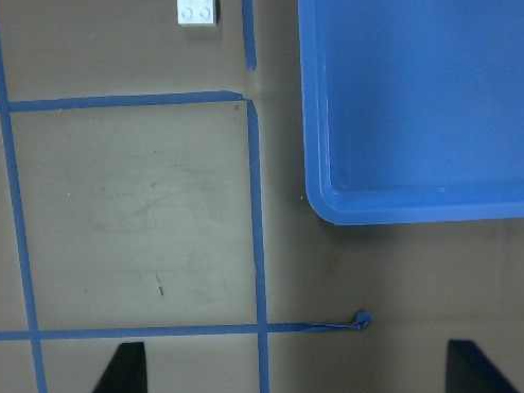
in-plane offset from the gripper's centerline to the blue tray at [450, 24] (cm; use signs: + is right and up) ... [15.9, 15.6]
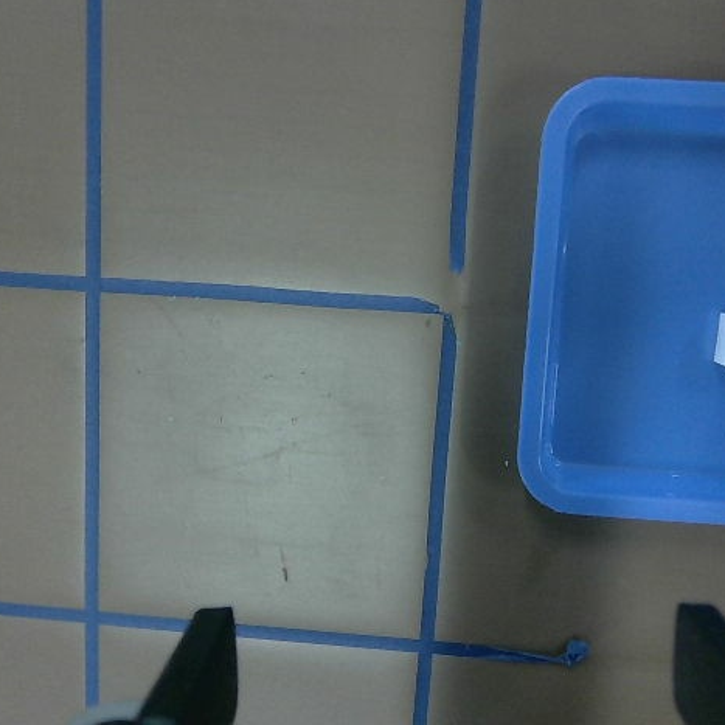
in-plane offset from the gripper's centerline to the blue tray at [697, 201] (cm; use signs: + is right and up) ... [17.1, 12.1]
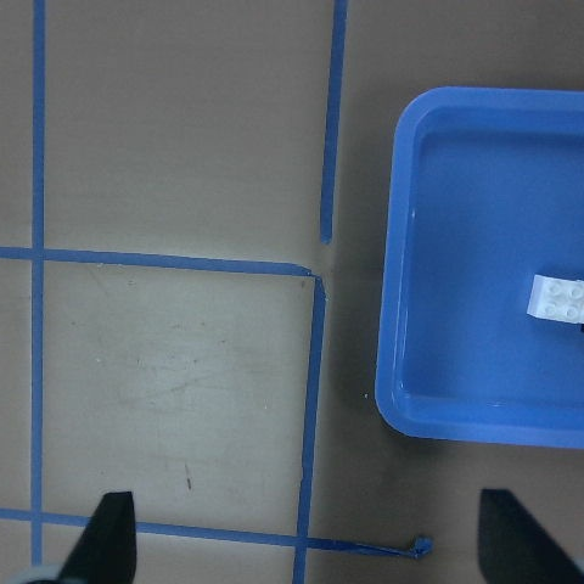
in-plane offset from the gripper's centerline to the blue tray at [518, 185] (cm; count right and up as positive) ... [18.4, 11.0]
